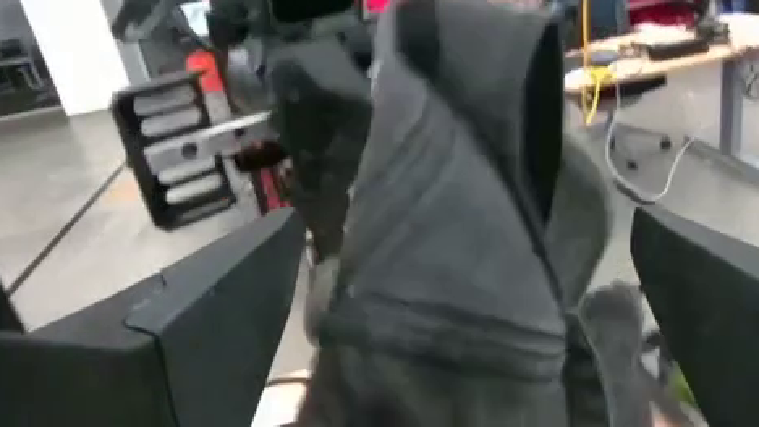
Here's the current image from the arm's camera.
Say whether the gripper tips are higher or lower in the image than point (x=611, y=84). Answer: lower
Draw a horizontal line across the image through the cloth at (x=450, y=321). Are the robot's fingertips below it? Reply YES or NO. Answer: NO
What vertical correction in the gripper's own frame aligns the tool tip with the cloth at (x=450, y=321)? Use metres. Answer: down: 0.032 m
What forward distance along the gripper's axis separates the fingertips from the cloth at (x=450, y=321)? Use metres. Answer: 0.010 m
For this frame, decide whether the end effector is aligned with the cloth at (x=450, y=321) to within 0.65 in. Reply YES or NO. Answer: NO
